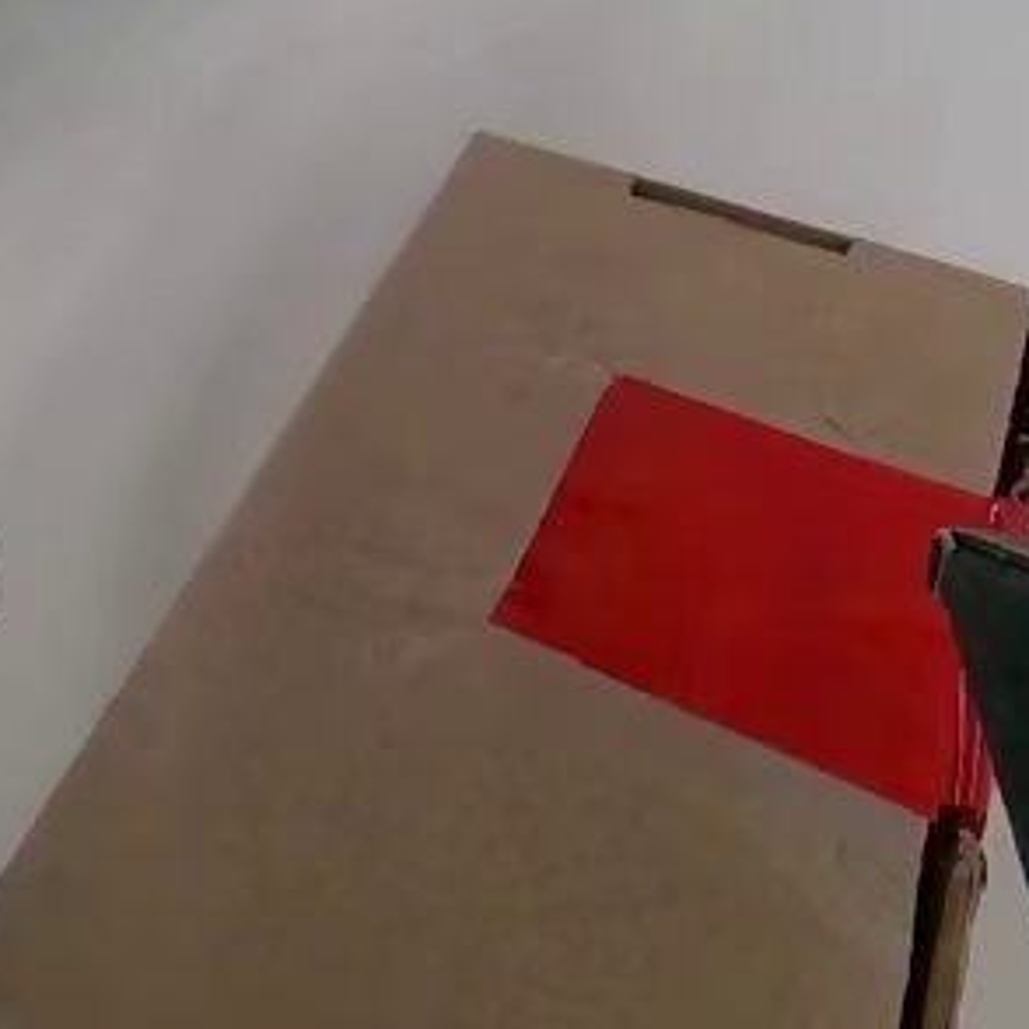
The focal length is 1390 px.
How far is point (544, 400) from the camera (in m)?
0.18
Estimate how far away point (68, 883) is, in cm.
13.5
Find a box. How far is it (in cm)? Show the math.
Position in the image: (484, 908)
Endpoints: (155, 638), (977, 868)
Apparent size = sqrt((977 - 155)^2 + (868 - 638)^2) = 854 px
Physical size: about 8.8 cm
Distance from the camera = focal length * physical size / apparent size = 1390 * 8.8 / 854 = 14.3 cm
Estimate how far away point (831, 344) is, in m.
0.18
